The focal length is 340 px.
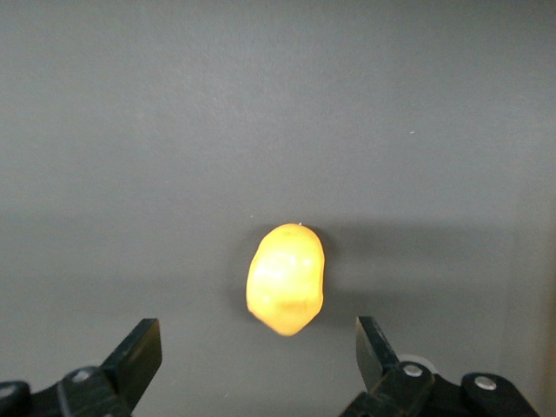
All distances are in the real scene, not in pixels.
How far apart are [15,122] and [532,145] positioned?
457mm

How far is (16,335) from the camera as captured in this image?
0.334 meters

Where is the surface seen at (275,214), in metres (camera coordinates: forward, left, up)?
(0.303, 0.004, -0.002)

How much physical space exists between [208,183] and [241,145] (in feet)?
0.149

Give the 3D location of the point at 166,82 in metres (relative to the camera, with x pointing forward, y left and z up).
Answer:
(0.293, 0.100, 0.113)

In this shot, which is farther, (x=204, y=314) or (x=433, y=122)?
(x=204, y=314)

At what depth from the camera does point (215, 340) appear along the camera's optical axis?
32.4 cm

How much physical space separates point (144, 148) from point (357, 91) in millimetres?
194

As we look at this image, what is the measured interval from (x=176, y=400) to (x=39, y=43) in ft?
1.171

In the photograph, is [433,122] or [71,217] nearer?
[433,122]

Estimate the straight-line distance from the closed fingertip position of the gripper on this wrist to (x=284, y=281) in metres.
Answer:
0.089

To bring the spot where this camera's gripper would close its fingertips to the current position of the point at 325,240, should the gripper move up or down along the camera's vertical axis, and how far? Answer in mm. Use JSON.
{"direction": "up", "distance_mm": 37}

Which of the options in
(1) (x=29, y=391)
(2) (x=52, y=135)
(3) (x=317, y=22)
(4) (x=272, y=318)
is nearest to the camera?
(1) (x=29, y=391)

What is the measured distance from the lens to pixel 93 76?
0.968 ft

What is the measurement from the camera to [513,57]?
0.275m

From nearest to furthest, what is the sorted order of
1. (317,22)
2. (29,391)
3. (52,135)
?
(29,391)
(317,22)
(52,135)

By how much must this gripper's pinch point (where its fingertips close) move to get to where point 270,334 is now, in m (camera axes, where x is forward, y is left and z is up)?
(0.155, -0.001, -0.054)

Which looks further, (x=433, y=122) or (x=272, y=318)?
(x=433, y=122)

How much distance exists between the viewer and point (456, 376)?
1.035ft

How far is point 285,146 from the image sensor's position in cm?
29.5

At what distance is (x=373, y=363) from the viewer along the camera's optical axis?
122 millimetres

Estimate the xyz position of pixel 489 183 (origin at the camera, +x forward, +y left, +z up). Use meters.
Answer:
(0.290, -0.181, 0.025)

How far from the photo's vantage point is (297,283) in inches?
9.91

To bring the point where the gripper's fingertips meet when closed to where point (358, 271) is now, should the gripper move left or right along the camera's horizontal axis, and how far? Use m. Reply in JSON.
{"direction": "right", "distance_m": 0.081}

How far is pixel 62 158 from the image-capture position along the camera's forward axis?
0.307m

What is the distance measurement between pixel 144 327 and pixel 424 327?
263 millimetres

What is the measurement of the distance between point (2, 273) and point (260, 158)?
10.88 inches
